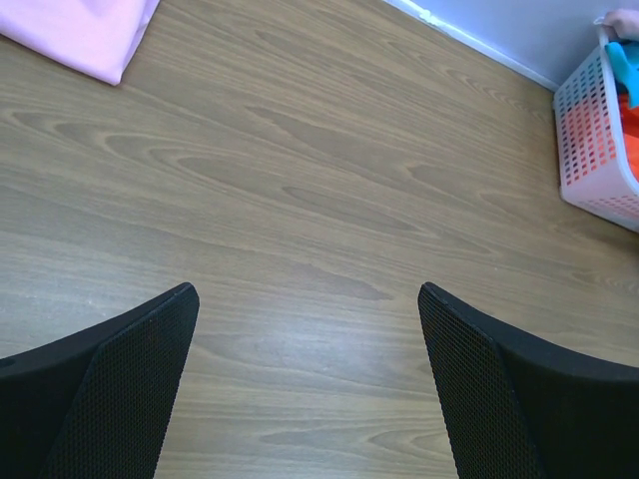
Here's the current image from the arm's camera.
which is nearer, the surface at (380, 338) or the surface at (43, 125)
The surface at (43, 125).
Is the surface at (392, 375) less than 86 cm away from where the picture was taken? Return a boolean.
True
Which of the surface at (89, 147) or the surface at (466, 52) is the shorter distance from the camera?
The surface at (89, 147).
